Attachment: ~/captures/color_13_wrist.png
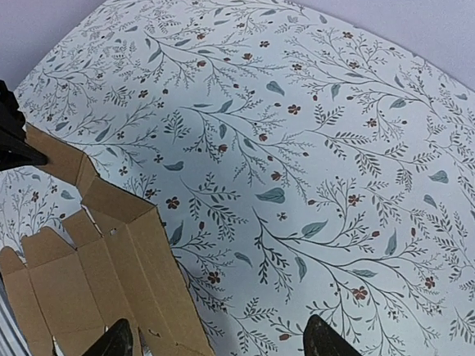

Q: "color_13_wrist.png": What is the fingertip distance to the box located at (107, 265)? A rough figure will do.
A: Estimated at 27 centimeters.
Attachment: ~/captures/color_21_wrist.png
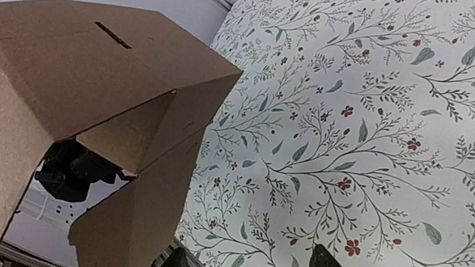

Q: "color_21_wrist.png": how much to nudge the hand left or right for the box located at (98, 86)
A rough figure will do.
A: My estimate is 6 centimeters to the left.
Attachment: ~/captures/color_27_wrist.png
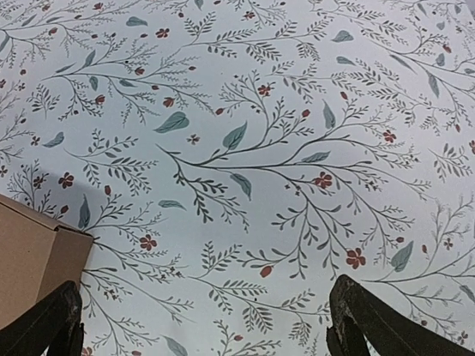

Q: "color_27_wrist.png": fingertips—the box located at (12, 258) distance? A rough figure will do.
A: Roughly 17 centimeters.
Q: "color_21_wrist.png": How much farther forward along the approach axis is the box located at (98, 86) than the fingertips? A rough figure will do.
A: About 3 centimeters.
